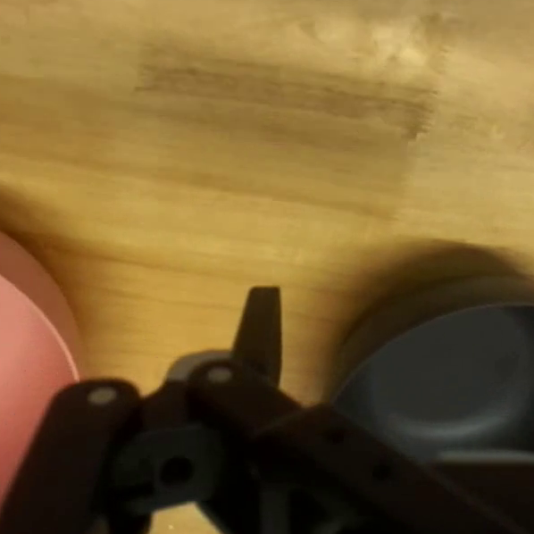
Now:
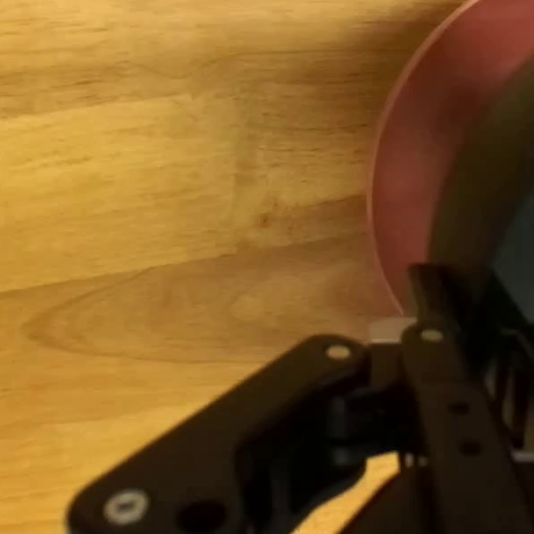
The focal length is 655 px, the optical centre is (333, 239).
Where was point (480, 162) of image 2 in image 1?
moved
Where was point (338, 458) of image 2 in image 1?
on the gripper
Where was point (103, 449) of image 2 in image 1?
out of view
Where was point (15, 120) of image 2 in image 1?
out of view
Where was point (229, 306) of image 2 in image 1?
out of view
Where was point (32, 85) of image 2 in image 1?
out of view
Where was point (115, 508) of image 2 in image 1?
on the gripper
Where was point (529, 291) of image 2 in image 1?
moved
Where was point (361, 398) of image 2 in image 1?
on the gripper
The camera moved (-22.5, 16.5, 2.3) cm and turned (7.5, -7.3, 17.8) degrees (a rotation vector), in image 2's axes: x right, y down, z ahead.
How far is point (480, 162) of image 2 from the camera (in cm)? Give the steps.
Same point in image 1: it moved, so can't triangulate
Depth by eye ≈ 15.0 cm
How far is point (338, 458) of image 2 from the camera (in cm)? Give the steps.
Same point in image 1: it moves with the camera, so can't triangulate
Depth by eye ≈ 12.2 cm
